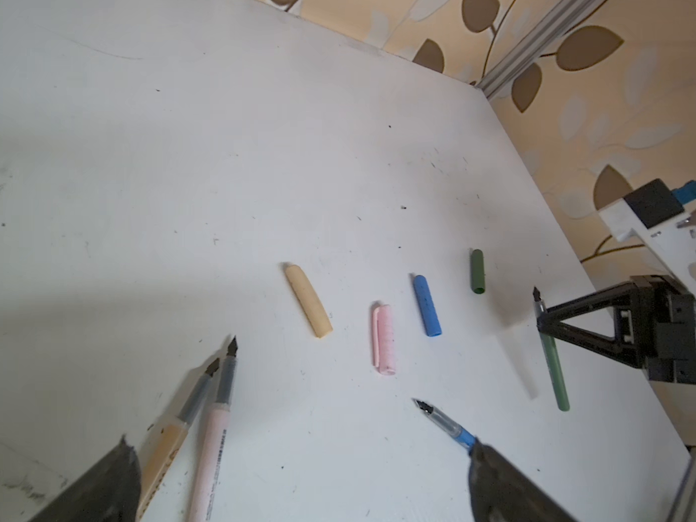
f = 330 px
camera-nearest of the surface at (148, 409) and the surface at (598, 515) = the surface at (148, 409)
the surface at (452, 379) vs the surface at (6, 262) nearer = the surface at (6, 262)
the surface at (555, 231) z distance from camera = 657 mm
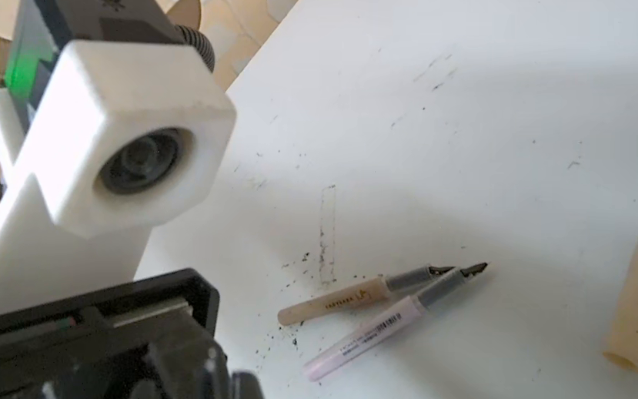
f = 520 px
camera-nearest of the surface at (115, 1) and the surface at (359, 206) = the surface at (115, 1)
the surface at (384, 150) vs the surface at (349, 59) nearer = the surface at (384, 150)
the surface at (563, 38) z distance from camera = 389 mm
